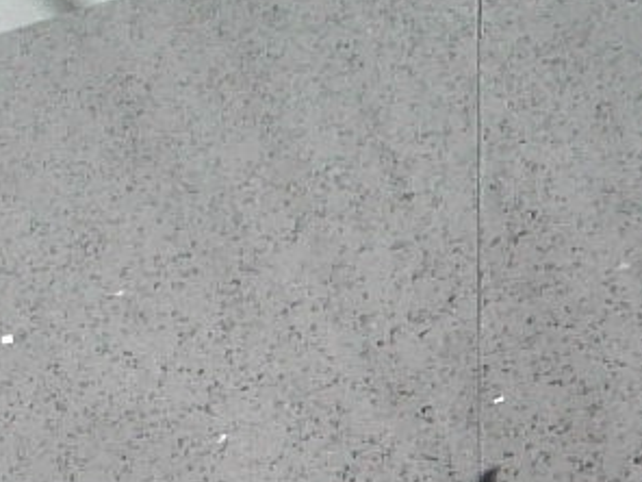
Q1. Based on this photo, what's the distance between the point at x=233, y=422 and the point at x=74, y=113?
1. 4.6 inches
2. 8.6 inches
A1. 2

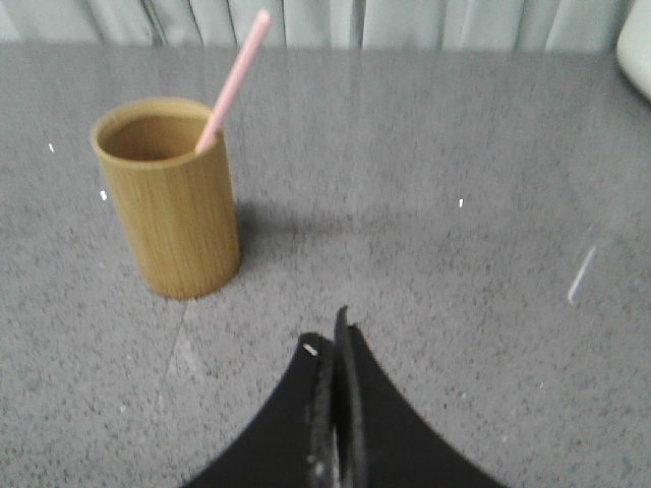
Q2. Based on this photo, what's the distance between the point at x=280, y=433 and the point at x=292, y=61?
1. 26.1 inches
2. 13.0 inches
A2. 1

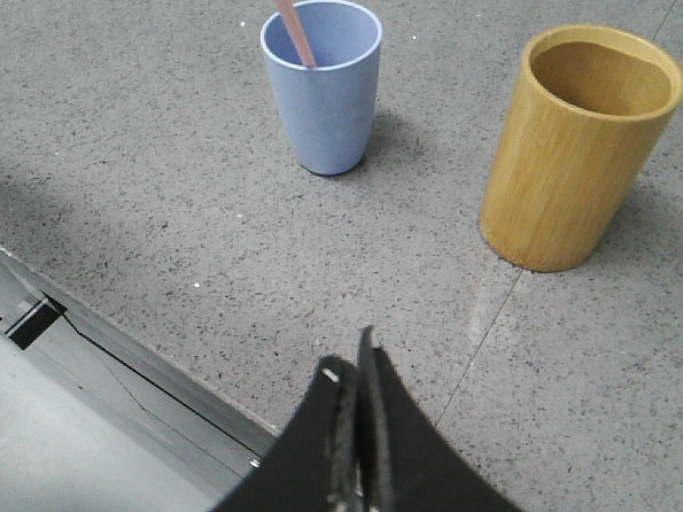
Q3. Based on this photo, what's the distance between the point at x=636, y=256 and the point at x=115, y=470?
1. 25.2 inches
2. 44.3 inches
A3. 2

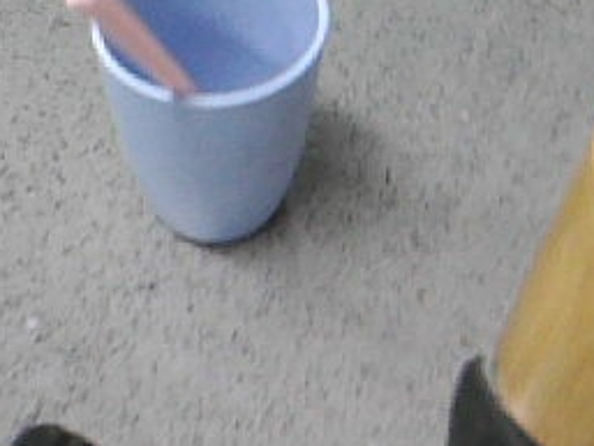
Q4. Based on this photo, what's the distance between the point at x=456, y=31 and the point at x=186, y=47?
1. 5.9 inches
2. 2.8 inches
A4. 1

